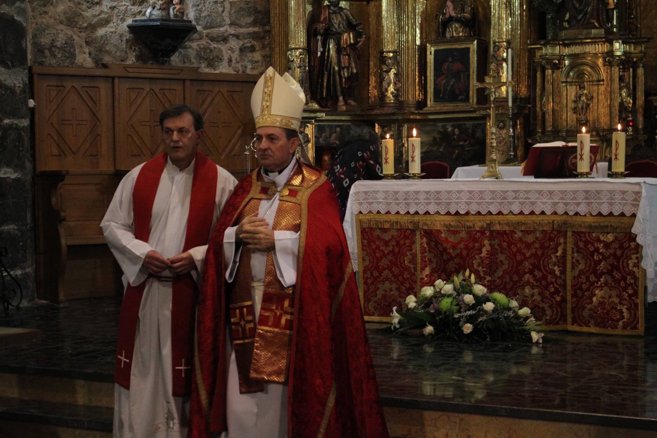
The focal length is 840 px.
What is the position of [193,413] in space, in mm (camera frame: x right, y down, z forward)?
(-534, 770, 3340)

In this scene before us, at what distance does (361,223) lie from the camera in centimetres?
590

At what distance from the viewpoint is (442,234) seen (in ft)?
18.5

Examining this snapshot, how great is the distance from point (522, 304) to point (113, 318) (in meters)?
3.06

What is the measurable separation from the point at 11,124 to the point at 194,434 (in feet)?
16.0

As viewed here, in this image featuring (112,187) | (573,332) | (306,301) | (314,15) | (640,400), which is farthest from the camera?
(314,15)

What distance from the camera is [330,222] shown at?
3338 millimetres

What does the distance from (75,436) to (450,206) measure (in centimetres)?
273

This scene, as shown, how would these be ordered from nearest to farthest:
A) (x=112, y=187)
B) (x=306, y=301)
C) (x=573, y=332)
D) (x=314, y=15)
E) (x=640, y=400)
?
(x=306, y=301)
(x=640, y=400)
(x=573, y=332)
(x=112, y=187)
(x=314, y=15)

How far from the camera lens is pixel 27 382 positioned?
479 centimetres

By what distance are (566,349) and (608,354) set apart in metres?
0.25

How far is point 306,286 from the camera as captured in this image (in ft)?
10.6

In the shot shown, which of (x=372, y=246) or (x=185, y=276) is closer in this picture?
(x=185, y=276)

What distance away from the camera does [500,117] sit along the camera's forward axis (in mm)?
8828

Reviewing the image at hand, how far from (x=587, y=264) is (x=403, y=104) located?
4396 mm

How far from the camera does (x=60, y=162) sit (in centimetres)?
791

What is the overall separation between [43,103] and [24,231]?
1.25 metres

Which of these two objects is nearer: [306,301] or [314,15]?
[306,301]

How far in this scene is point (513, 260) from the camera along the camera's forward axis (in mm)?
5496

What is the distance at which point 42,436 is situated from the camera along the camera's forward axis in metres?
4.43

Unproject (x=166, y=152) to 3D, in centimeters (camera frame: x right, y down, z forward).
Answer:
(-70, -29, 368)

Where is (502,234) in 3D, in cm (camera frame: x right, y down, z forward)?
(114, 10, 551)
